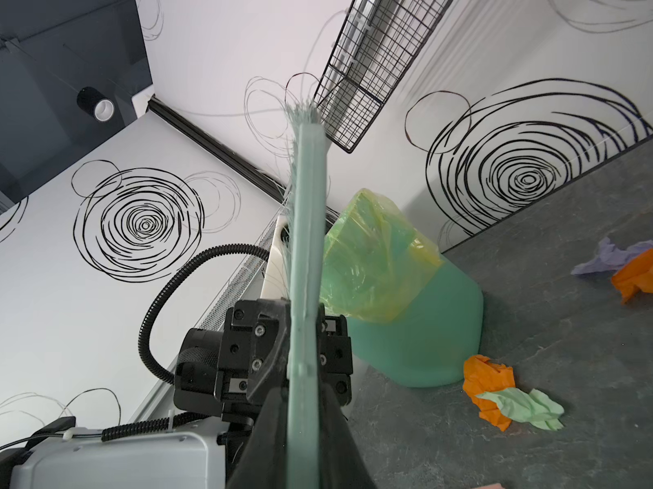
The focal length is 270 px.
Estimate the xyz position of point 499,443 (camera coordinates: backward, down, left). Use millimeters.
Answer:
(-325, 206, -189)

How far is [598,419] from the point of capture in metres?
0.267

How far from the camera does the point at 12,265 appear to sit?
1.785ft

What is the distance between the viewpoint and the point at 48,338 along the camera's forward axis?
1.725 feet

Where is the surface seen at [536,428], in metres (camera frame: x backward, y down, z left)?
(-0.305, 0.176, -0.212)

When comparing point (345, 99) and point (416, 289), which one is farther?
point (345, 99)

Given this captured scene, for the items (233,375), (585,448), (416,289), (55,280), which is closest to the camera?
(233,375)

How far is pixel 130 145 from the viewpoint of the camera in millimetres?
751

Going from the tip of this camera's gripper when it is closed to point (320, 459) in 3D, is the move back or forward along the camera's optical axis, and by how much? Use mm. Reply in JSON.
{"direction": "back", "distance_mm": 26}

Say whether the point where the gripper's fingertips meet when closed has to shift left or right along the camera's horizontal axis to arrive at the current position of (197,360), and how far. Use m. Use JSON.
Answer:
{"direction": "left", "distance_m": 0.111}

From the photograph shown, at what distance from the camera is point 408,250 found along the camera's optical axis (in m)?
0.399

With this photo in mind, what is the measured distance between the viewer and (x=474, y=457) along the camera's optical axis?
339 mm

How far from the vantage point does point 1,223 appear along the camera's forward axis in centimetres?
56.4

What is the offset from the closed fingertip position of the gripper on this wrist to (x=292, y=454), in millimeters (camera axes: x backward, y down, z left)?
(28, -2, -3)

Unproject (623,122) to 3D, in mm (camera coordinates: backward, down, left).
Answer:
(-433, -162, -414)

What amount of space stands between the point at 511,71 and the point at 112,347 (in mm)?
895

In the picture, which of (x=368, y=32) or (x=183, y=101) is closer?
(x=368, y=32)

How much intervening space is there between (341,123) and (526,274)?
1.282 feet

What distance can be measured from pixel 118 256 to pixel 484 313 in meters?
0.790

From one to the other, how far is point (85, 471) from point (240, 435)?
0.430ft

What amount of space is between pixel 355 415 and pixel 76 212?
81.8 cm

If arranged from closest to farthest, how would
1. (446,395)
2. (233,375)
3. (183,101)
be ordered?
(233,375) < (446,395) < (183,101)

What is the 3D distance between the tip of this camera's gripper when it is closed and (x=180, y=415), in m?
0.225

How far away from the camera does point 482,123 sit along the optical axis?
51.8 cm

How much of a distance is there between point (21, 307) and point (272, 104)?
0.707 metres

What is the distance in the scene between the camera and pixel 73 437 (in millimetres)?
232

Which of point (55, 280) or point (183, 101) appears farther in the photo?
point (183, 101)
